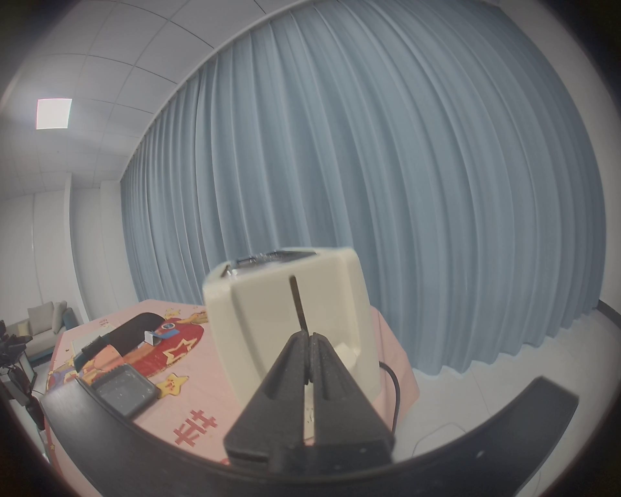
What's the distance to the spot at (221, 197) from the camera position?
100.3 centimeters
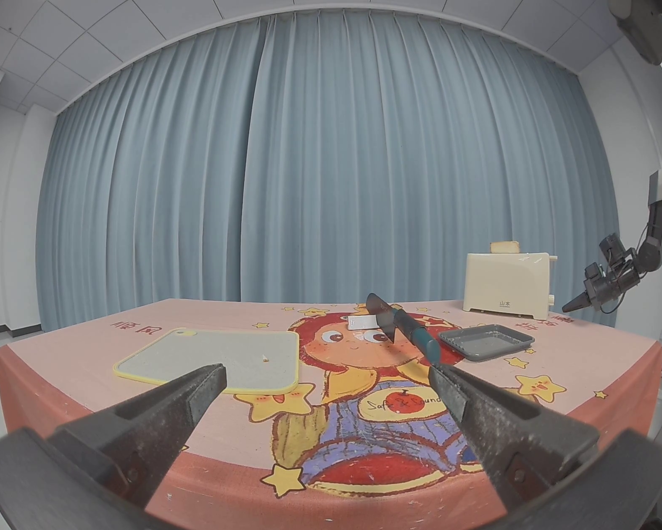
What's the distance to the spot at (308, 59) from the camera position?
112.1 centimeters
